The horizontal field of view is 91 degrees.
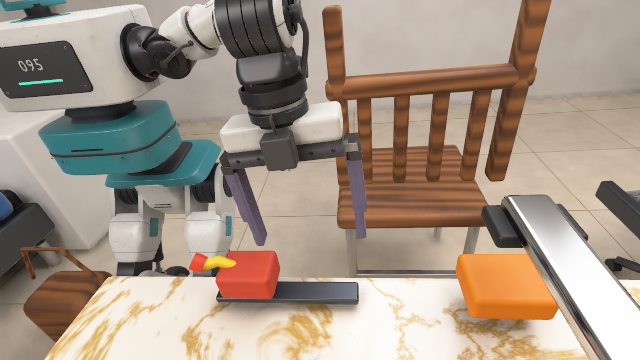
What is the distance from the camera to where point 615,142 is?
2.099m

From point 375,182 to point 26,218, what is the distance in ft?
5.529

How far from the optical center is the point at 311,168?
7.376 ft

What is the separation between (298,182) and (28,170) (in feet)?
4.531

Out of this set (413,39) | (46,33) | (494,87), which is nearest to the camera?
(46,33)

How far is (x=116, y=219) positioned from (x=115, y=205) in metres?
0.046

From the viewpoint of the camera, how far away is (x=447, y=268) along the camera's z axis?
55.84 inches

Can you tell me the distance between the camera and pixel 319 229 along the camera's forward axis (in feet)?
5.641

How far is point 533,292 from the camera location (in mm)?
380

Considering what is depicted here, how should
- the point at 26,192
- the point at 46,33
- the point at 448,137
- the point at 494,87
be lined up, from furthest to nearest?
the point at 448,137 > the point at 26,192 > the point at 494,87 > the point at 46,33

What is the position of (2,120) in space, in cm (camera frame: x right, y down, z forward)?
(-158.4, -29.7, 157.4)

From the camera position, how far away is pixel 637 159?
1.921m

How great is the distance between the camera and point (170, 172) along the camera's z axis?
0.915 meters

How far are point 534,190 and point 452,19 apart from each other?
1.517 metres

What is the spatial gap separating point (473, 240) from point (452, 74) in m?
0.586

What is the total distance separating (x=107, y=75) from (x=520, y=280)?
77.4cm

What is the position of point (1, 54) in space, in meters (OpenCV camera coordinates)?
(-0.603, -0.238, 0.597)

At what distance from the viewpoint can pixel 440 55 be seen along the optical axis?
8.718 feet

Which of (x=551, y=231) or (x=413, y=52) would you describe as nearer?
(x=551, y=231)

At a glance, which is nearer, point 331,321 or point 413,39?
point 331,321

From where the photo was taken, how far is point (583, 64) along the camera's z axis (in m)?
2.593

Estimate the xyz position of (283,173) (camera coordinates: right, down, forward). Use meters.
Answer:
(-0.259, -0.046, 2.234)

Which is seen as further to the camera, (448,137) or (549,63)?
(549,63)
